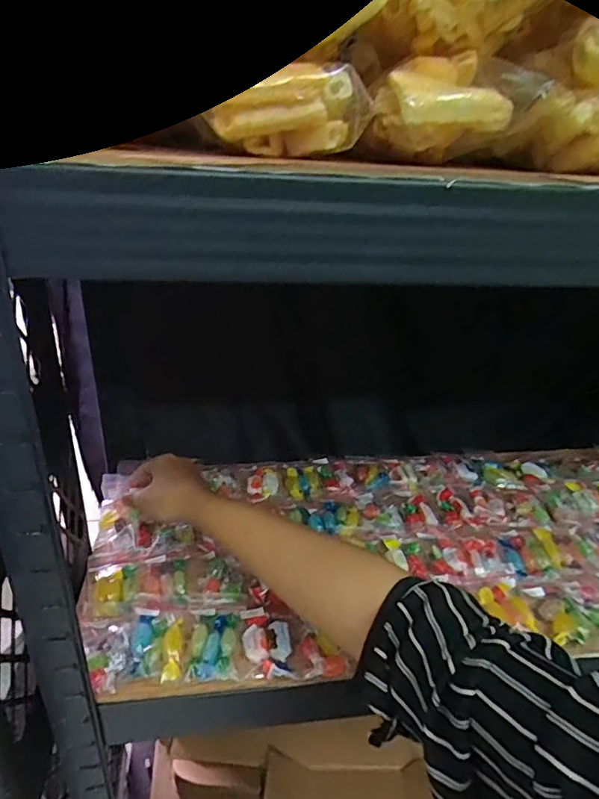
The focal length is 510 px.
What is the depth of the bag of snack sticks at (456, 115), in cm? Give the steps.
Endpoints: (372, 102), (552, 86)
True size: about 8.8 cm
Size in the image = sqrt((552 - 372)^2 + (102 - 86)^2) = 181 px
Depth = focal length * true size / size in the image = 510 * 8.8 / 181 = 24.8 cm
